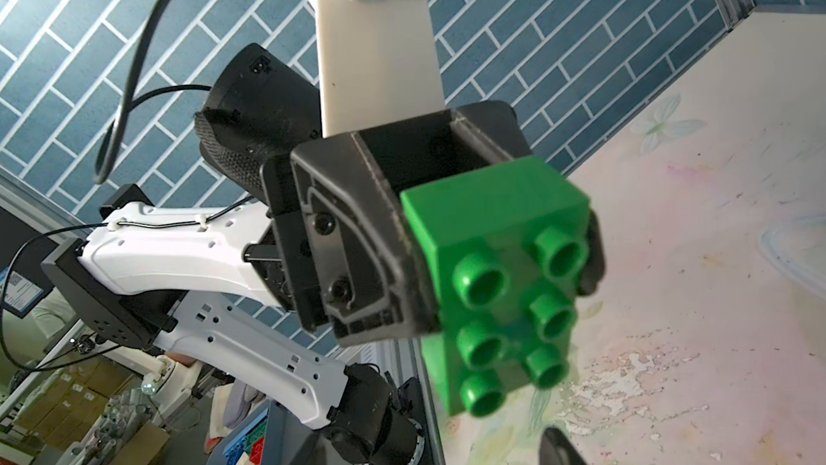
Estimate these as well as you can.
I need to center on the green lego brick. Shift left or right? right
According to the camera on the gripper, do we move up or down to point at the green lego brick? up
